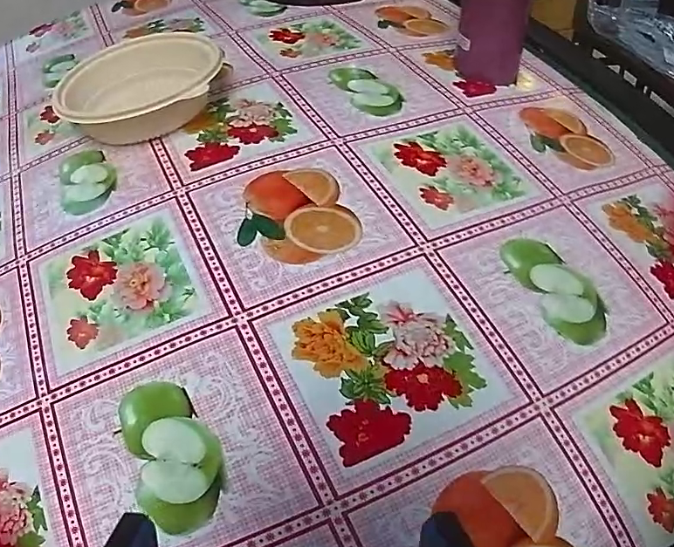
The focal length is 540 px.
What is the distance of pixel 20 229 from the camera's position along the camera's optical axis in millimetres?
356

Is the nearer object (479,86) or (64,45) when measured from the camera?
(479,86)

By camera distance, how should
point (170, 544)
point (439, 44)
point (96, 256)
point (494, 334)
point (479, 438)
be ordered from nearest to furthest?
1. point (170, 544)
2. point (479, 438)
3. point (494, 334)
4. point (96, 256)
5. point (439, 44)

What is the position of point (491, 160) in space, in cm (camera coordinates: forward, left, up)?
(39.7, -11.9, 9.0)

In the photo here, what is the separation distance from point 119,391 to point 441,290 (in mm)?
193

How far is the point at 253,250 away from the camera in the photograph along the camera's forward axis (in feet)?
1.096

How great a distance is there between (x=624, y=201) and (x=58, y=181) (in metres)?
0.445

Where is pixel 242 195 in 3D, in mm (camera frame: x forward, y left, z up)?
(365, 64, 55)

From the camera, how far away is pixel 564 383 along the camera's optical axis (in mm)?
274

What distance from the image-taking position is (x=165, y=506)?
9.03 inches

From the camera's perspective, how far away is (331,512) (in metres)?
0.230

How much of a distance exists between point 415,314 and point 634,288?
155 mm

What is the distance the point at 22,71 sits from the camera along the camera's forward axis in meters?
0.535

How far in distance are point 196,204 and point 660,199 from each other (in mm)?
362

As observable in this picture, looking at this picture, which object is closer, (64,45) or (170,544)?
(170,544)

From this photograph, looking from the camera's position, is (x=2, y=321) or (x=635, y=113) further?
(x=635, y=113)

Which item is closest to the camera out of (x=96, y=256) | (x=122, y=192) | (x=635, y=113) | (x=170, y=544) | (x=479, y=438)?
(x=170, y=544)

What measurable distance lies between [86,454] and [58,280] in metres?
0.131

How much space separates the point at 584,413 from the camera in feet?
0.862

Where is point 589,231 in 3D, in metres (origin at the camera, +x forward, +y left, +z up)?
(0.351, -0.178, 0.036)

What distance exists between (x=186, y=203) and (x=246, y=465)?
0.194 m

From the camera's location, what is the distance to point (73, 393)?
269 millimetres

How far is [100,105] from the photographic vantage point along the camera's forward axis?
0.440 meters
